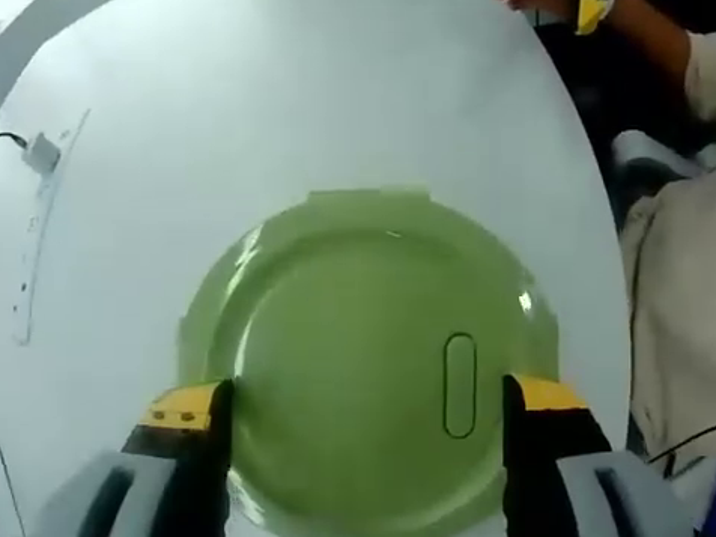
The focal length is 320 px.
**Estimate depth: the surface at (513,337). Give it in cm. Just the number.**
11.6

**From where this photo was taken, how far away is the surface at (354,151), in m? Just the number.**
0.223

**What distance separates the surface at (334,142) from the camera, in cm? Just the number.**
22.5

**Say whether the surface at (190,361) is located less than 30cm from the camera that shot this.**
Yep.

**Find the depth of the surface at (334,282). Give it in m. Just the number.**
0.121

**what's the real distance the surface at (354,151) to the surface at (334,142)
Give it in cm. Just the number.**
1.7

